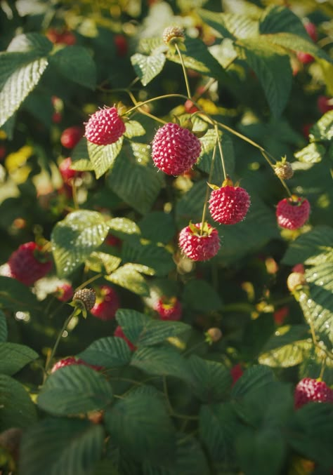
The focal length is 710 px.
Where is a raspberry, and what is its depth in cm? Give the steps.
Pixel: (175, 149)
Edges: (170, 122), (180, 174)
Size in the image = sqrt((180 - 170)**2 + (174 - 122)**2) = 53 px
Real size ~ 2.1 cm
Distance = focal length * real size / size in the image = 710 * 2.1 / 53 = 28.1 cm
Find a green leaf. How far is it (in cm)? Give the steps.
Pixel: (270, 71)
Edges: (253, 38), (285, 105)
Size in the image = sqrt((285 - 253)**2 + (105 - 38)**2) = 74 px
Real size ~ 3.5 cm
Distance = focal length * real size / size in the image = 710 * 3.5 / 74 = 33.6 cm
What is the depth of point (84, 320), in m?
0.382
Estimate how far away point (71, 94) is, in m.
0.420
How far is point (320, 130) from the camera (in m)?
0.321
